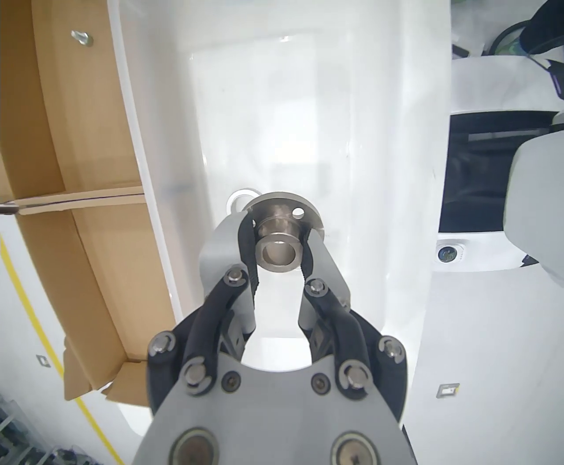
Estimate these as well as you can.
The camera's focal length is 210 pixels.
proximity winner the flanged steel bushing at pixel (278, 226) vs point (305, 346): flanged steel bushing at pixel (278, 226)
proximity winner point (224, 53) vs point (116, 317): point (224, 53)
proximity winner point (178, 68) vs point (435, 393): point (178, 68)
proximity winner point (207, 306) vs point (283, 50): point (207, 306)
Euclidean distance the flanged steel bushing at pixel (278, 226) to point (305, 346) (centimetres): 27
